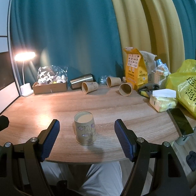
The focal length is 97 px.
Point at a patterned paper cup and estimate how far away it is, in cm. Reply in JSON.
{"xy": [86, 128], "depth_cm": 24.2}
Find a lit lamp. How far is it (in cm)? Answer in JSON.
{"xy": [25, 58], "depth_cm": 54.4}
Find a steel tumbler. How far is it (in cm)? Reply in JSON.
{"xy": [80, 82], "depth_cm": 63.9}
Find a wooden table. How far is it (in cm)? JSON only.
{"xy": [60, 105], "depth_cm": 48.6}
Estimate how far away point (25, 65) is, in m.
0.610
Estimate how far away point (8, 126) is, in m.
0.328
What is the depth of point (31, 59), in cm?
60.2
